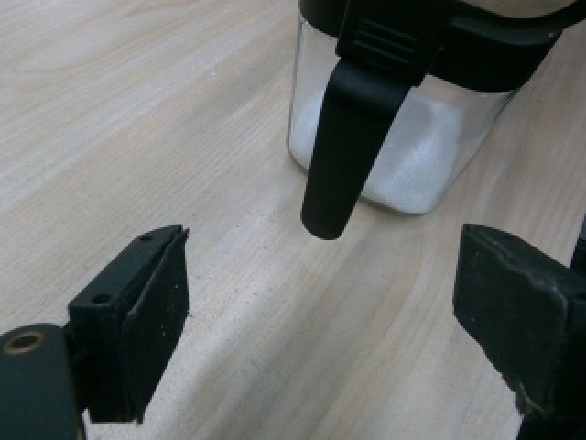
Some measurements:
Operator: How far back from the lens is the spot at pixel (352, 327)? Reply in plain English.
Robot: 14 cm or so.
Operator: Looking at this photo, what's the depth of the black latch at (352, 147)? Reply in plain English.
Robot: About 11 cm from the camera.
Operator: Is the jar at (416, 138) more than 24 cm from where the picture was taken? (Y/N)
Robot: N.
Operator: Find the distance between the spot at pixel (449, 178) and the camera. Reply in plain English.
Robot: I'd say 15 cm.
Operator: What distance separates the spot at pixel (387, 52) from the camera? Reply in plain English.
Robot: The camera is 9 cm from the spot at pixel (387, 52).
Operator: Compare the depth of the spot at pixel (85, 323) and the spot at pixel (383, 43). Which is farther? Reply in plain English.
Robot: Probably the spot at pixel (383, 43).
